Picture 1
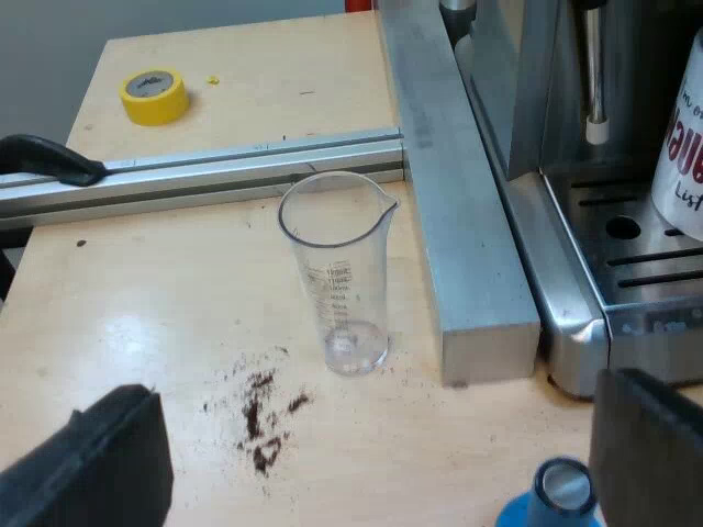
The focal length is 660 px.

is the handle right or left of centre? left
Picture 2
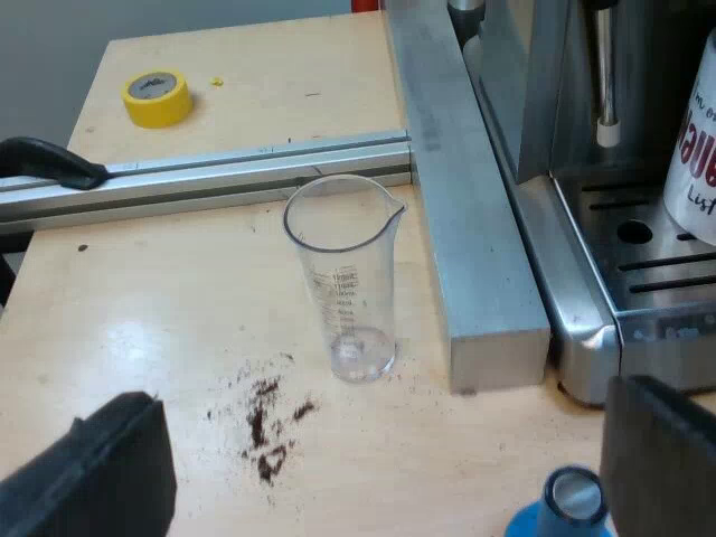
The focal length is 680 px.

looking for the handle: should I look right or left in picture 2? left
